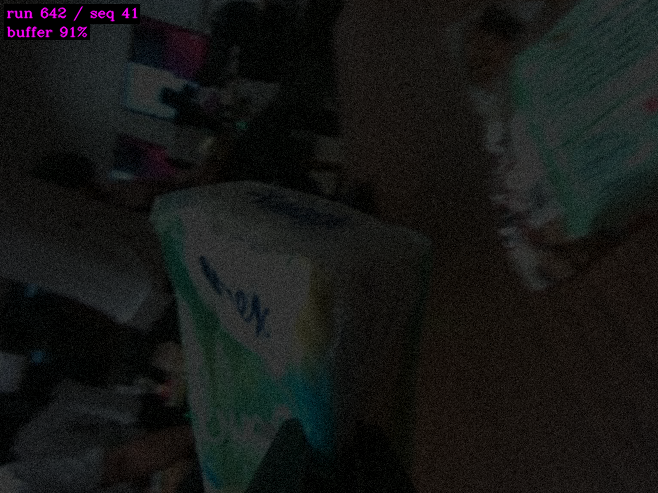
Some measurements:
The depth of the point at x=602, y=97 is 18 cm.
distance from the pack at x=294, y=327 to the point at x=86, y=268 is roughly 30 cm
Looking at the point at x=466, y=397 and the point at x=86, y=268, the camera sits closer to the point at x=466, y=397.
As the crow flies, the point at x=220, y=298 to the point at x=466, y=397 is 23 cm.
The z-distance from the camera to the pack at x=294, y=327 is 9 cm.
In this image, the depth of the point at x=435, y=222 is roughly 39 cm.
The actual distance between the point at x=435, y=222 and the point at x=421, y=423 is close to 14 cm.
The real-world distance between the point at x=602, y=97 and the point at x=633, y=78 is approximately 1 cm.
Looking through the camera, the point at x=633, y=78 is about 17 cm away.
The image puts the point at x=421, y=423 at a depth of 34 cm.
